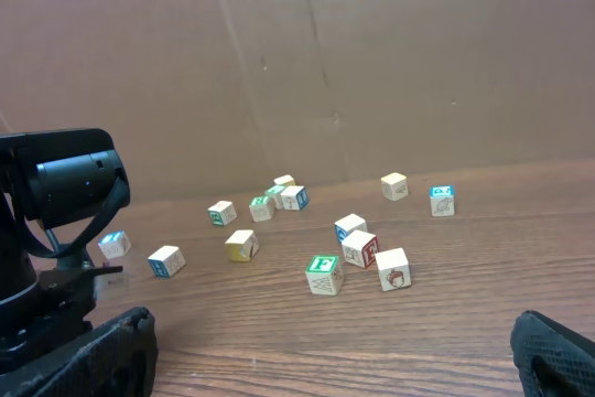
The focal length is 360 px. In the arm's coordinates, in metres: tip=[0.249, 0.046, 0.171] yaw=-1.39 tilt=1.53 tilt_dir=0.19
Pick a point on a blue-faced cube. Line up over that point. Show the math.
Blue-faced cube: at (440, 192)
Spot straight below the gripper: below the picture
Offset right in the picture ≈ 0.097 m
Offset up in the picture ≈ 0.363 m
Picture right, in the arm's axes = (cos(yaw), sin(yaw)) = (cos(-1.39), sin(-1.39)) = (0.180, -0.984)
Picture up, in the arm's axes = (-sin(yaw), cos(yaw)) = (0.984, 0.180)
Move = offset right × picture right + offset up × picture up = 0.097 × (0.180, -0.984) + 0.363 × (0.984, 0.180) = (0.375, -0.030) m
Target = tip + move = (0.249, 0.046) + (0.375, -0.030) = (0.624, 0.016) m
Distance to move = √(0.375² + (-0.030)²) = 0.376 m
Already lined up (within 0.02 m)? 0.376 ≥ 0.02, so no
